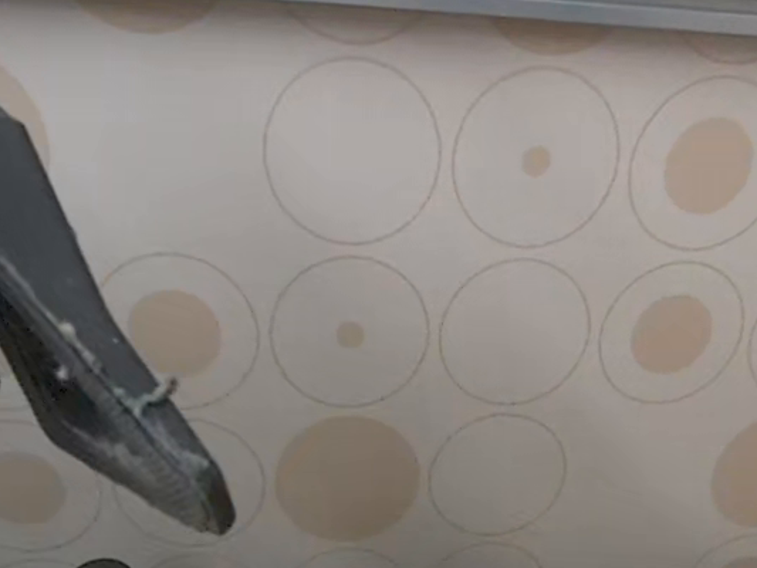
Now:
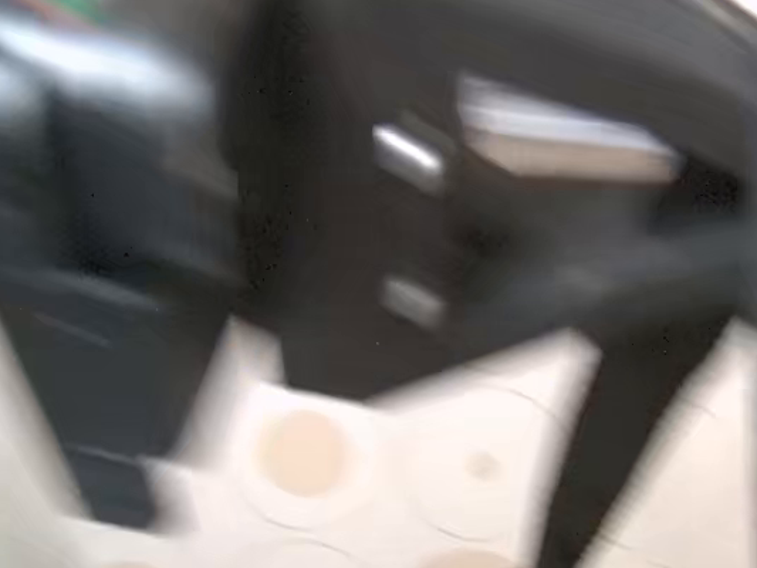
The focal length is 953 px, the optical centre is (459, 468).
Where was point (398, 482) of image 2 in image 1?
[269, 354]
